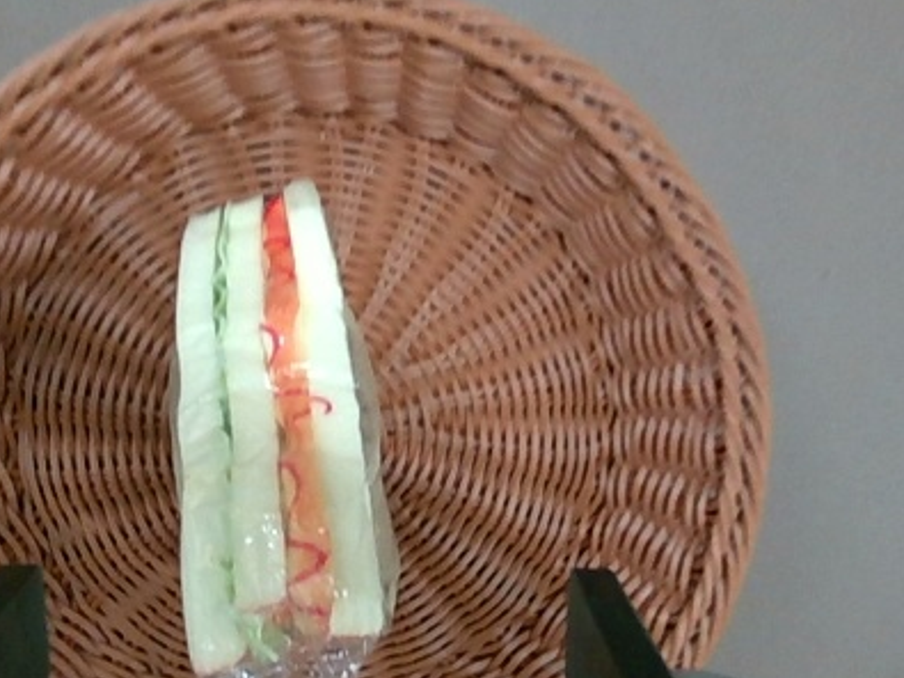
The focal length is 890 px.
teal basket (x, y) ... Not in view
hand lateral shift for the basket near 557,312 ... Right: 77 millimetres
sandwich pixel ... 278,436
